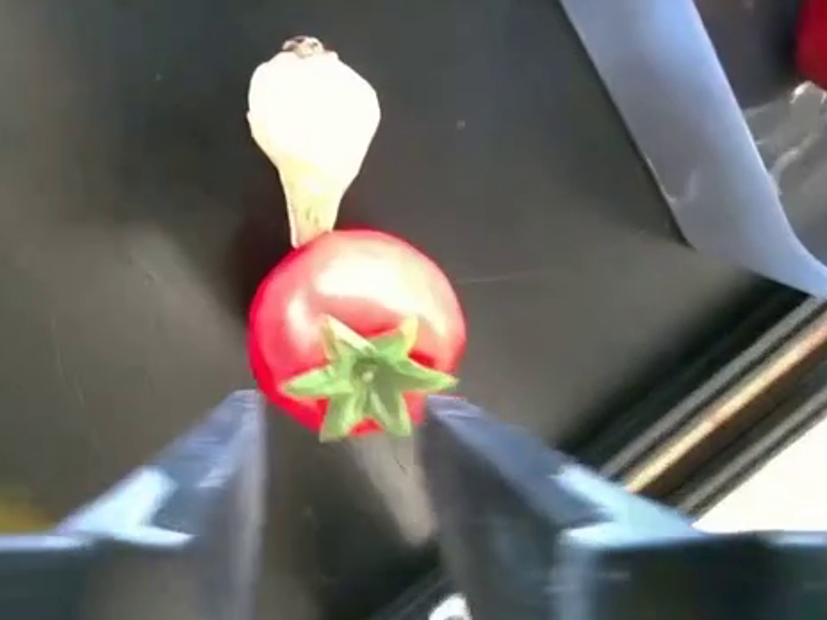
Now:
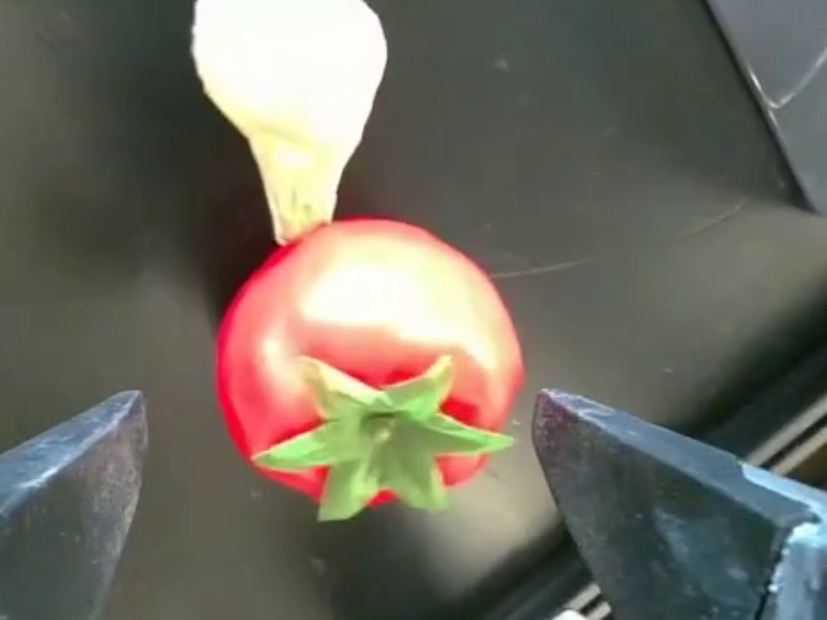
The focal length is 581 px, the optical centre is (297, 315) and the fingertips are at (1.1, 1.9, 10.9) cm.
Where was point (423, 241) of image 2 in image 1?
[400, 246]
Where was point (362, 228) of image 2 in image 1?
[356, 236]
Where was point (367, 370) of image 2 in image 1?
[361, 327]
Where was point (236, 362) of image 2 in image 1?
[266, 322]
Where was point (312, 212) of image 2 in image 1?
[319, 224]
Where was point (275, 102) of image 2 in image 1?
[300, 145]
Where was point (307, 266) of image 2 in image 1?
[318, 258]
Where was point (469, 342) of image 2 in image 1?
[429, 314]
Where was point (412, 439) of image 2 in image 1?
[387, 380]
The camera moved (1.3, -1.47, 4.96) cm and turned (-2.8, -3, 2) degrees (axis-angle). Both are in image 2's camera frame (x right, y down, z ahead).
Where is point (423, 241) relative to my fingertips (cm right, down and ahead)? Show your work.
Match in image 1: (400, 246)
Lens distortion: small
With the camera's turn undone = (400, 246) rotated by (2.8, 3, -2) degrees = (430, 212)
Shift in y = 212 - 241 = -29 px
Pixels from centre = 212 - 315 = -103 px
Depth = (focal length * move down - pixels from centre * move ahead) / shift = (581 * (-1.47) - (-103) * 4.96) / (-29) = (-854.07 - (-510.88)) / (-29) = -343.19 / (-29) = 11.8 cm
Right of the camera = (x - centre x) * depth / focal length = (423 - 297) * 11.8 / 581 = 2.6 cm
Down from the camera = (y - centre y) * depth / focal length = (241 - 315) * 11.8 / 581 = -1.5 cm
From the fingertips = (right, down, depth) - fingertips = (2.6, -1.5, 11.8) - (1.1, 1.9, 10.9) = (1.5, -3.4, 0.9) cm
Would closing now pinch that exact spot? no
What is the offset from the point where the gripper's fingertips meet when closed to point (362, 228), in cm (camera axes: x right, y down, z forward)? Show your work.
Match in image 1: (356, 236)
Lens distortion: small
With the camera's turn undone = (356, 236) rotated by (2.8, 3, -2) degrees = (384, 204)
Shift in y = 204 - 228 = -24 px
Pixels from centre = 204 - 315 = -111 px
Depth = (focal length * move down - pixels from centre * move ahead) / shift = (581 * (-1.47) - (-111) * 4.96) / (-24) = (-854.07 - (-550.56)) / (-24) = -303.51 / (-24) = 12.6 cm
Right of the camera = (x - centre x) * depth / focal length = (362 - 297) * 12.6 / 581 = 1.4 cm
Down from the camera = (y - centre y) * depth / focal length = (228 - 315) * 12.6 / 581 = -1.9 cm
From the fingertips = (right, down, depth) - fingertips = (1.4, -1.9, 12.6) - (1.1, 1.9, 10.9) = (0.3, -3.8, 1.7) cm
Would closing now pinch that exact spot? no
